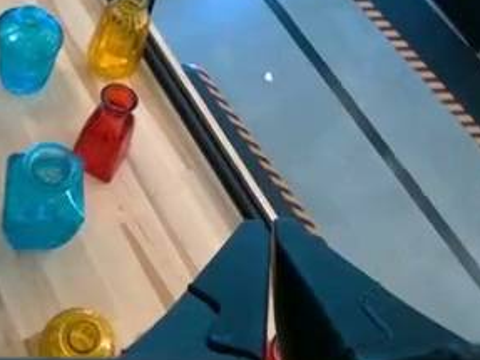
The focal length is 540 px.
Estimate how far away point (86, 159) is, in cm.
58.3
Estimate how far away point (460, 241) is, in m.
2.003
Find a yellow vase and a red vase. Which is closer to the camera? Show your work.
Yellow vase: at (116, 46), depth ≈ 64.6 cm
Red vase: at (101, 148), depth ≈ 56.5 cm
Depths: 56.5 < 64.6
Closer to the camera: red vase
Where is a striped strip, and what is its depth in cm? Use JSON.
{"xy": [402, 47], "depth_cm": 254.2}
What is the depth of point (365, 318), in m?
0.065
